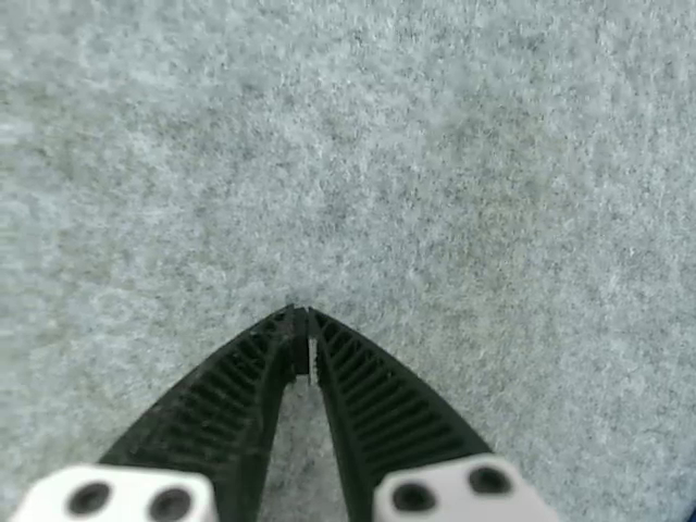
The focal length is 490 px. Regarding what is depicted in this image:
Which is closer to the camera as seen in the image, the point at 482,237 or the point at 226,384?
the point at 226,384

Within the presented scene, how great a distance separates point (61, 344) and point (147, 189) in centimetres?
4.3

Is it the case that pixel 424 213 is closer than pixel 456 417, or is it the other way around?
pixel 456 417

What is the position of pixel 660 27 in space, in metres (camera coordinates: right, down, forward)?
(0.111, -0.079, 0.172)

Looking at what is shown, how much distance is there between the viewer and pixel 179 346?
0.130 metres

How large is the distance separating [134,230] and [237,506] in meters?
0.075

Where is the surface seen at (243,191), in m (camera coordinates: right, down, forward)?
(-0.027, -0.017, 0.133)

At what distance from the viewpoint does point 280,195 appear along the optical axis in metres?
0.136

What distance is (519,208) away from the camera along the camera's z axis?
158 mm

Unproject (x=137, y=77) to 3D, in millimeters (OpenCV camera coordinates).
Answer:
(-52, -45, 125)

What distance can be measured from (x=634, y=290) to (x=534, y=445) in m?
0.064

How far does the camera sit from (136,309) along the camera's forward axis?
0.416 feet

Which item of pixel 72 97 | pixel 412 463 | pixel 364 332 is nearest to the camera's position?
pixel 412 463

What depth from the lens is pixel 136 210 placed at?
0.126 m

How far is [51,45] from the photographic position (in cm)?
12.0

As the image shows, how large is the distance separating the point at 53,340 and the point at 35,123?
53mm

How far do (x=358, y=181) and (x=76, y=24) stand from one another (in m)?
0.081

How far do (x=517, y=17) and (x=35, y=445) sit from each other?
18.0cm

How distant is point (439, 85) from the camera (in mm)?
148

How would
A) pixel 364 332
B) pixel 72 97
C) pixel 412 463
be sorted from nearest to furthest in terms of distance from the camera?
pixel 412 463
pixel 72 97
pixel 364 332

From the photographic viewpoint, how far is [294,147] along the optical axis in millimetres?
137

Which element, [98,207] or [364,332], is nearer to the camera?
[98,207]

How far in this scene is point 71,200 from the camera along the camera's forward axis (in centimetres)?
12.2
